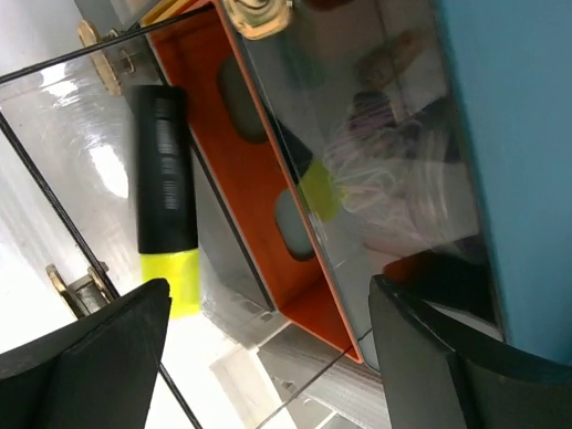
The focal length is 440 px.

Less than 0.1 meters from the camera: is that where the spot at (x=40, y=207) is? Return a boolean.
False
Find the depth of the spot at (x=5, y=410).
Around 0.061 meters.
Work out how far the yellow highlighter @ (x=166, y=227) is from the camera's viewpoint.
Around 0.191 meters.
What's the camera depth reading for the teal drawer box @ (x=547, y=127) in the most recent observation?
Around 0.112 meters.
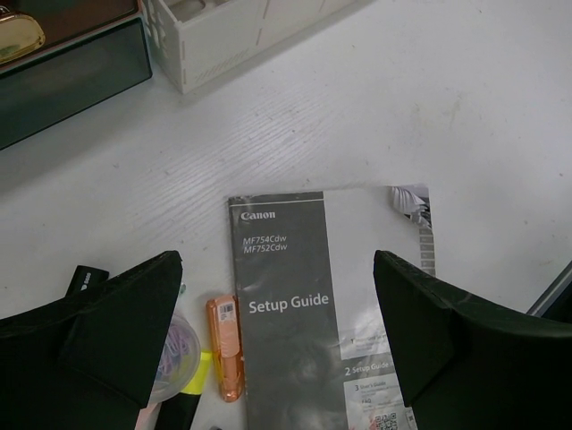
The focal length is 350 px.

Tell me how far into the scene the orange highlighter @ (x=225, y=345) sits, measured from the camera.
Around 0.282 meters.
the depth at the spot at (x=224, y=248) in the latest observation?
Around 0.307 meters.
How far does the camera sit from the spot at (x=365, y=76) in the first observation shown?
Around 0.112 meters.
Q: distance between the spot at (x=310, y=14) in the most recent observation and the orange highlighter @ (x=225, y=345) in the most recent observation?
Around 0.317 meters.
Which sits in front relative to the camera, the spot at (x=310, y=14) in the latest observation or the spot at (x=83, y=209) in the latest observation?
The spot at (x=83, y=209) in the latest observation.
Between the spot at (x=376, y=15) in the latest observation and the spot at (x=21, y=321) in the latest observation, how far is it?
Around 0.431 meters.
